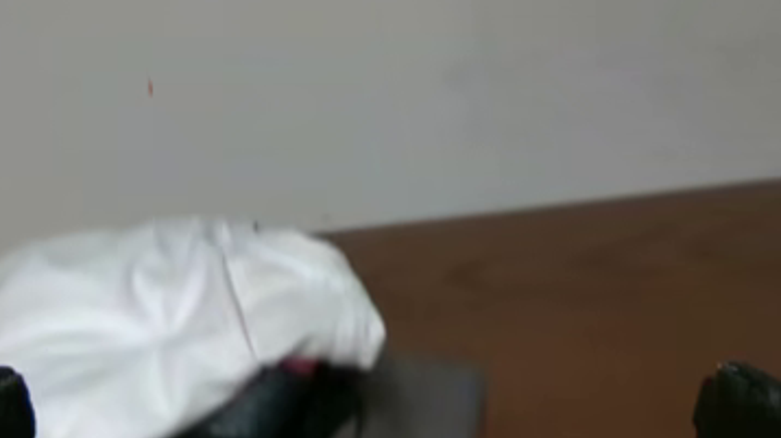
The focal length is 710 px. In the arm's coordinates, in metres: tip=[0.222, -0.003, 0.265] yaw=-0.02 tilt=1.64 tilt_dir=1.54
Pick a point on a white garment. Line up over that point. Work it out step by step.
White garment: pixel (155, 336)
Spot straight below the gripper: below the image
Gap right in the image: about -0.115 m
Gap up in the image: about 0.207 m
Image right, in the arm's axes = (cos(yaw), sin(yaw)) = (cos(-0.02), sin(-0.02)) = (1.000, -0.020)
Image up, in the arm's axes = (-sin(yaw), cos(yaw)) = (0.020, 1.000)
Move = gap right * image right + gap up * image up = -0.115 * (1.000, -0.020) + 0.207 * (0.020, 1.000) = (-0.111, 0.209) m
New position = tip + move = (0.222, -0.003) + (-0.111, 0.209) = (0.111, 0.206) m
Distance to move = sqrt((-0.111)^2 + 0.209^2) = 0.237 m
Lined up before the move (within 0.02 m)? 0.237 >= 0.02, so no
